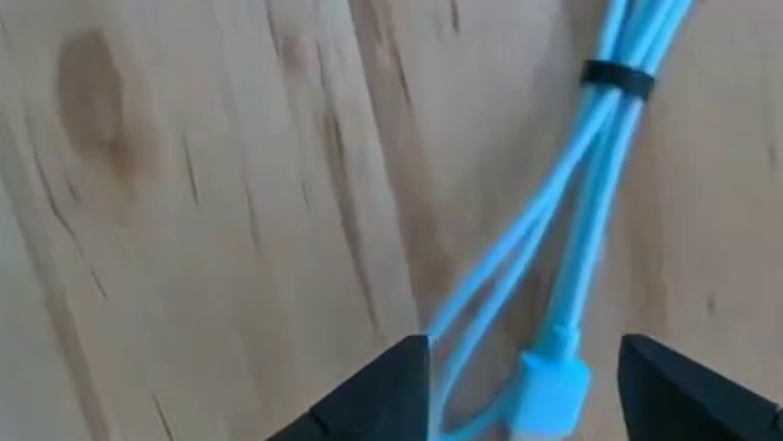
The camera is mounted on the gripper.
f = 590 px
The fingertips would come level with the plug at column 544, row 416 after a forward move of 0.5 inches.
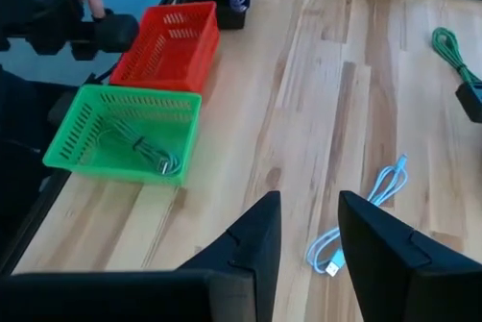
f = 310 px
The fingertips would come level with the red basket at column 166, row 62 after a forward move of 15.9 inches.
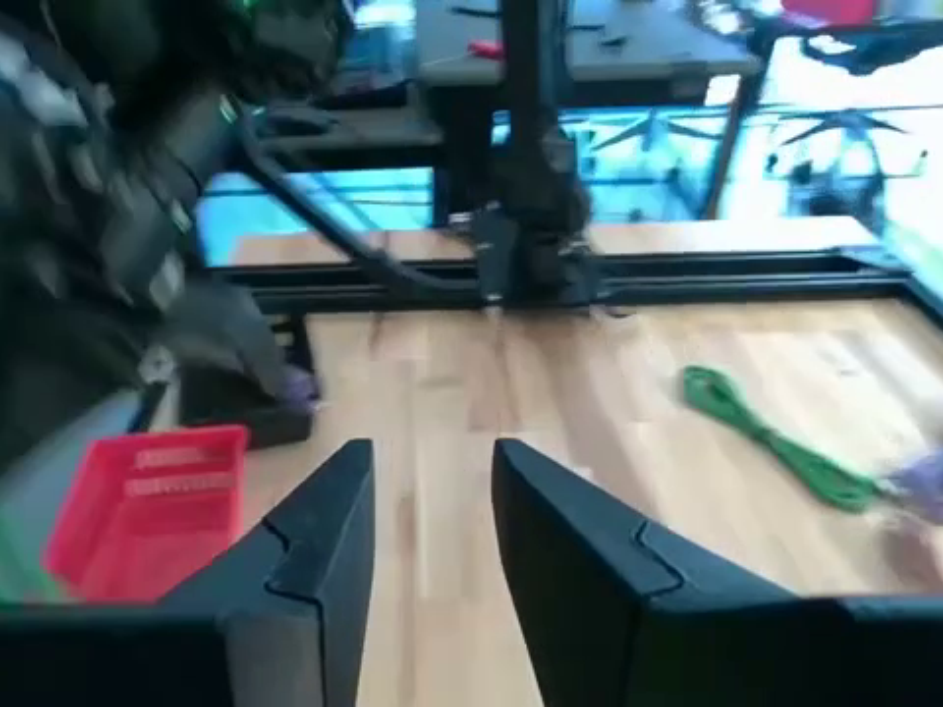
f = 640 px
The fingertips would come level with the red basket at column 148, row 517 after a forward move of 11.9 inches.
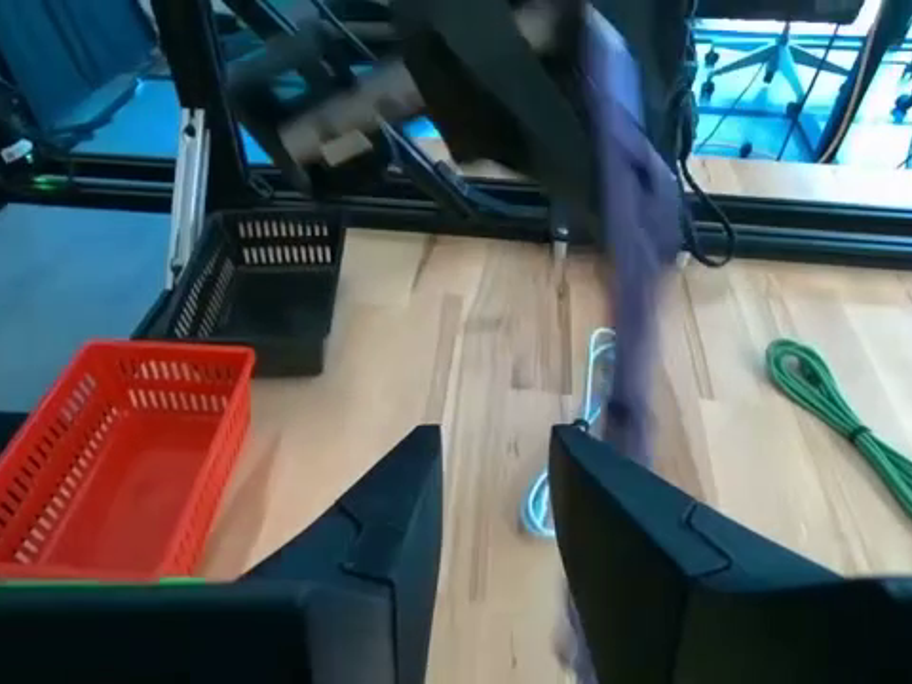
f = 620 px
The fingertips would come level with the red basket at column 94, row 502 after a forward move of 8.6 inches.
